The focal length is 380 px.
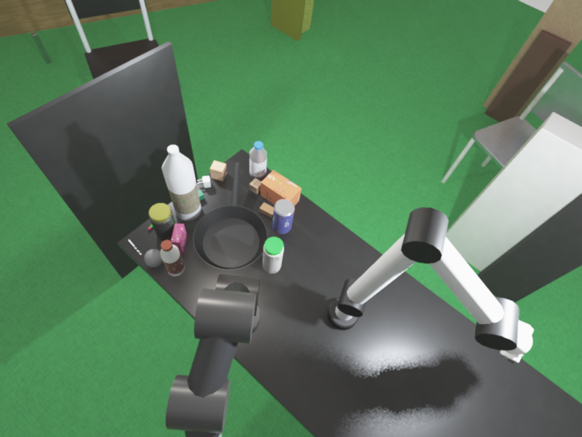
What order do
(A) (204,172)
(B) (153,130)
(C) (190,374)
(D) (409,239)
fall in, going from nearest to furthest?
1. (D) (409,239)
2. (C) (190,374)
3. (B) (153,130)
4. (A) (204,172)

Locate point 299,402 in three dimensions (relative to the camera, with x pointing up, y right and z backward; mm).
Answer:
(-499, 23, -1021)

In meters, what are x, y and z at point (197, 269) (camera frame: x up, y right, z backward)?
(-0.161, -0.297, -1.195)

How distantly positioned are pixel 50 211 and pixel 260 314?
177.0cm

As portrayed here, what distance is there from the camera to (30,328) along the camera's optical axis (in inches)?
73.85

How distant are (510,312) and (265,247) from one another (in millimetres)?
628

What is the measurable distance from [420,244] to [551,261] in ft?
5.023

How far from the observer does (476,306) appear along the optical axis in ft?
2.310

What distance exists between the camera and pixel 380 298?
3.939 feet

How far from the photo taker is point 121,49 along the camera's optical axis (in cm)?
234.8

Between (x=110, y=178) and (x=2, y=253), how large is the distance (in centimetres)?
107.1

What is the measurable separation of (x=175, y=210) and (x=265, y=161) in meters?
0.354

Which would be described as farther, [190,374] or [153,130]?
[153,130]

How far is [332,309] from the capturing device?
1130 millimetres

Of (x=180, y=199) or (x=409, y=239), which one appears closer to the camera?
(x=409, y=239)

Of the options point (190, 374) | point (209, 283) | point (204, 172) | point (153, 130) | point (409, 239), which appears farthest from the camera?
point (204, 172)

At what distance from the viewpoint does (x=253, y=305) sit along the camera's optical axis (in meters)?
0.705

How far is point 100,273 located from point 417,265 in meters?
1.820

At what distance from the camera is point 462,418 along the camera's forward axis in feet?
3.406

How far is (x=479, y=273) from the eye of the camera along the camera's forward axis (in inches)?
88.97

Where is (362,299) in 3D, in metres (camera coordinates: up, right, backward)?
(-0.206, 0.182, -0.954)

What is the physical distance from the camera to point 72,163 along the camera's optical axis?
133.5 cm

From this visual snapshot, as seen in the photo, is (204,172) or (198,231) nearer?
(198,231)
